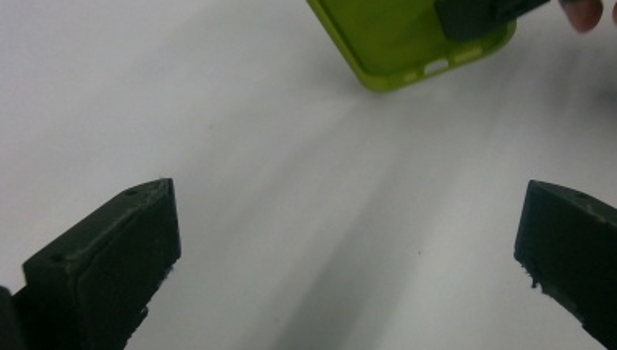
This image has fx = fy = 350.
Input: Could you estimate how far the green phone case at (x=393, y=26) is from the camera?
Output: Close to 0.155 m.
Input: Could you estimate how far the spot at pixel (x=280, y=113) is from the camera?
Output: Close to 0.192 m.
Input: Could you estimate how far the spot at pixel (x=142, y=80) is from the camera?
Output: Close to 0.198 m.
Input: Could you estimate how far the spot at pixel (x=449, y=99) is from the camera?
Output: Close to 0.202 m.
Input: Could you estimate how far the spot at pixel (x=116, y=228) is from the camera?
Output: Close to 0.065 m.
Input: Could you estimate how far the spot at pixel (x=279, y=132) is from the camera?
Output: Close to 0.187 m.
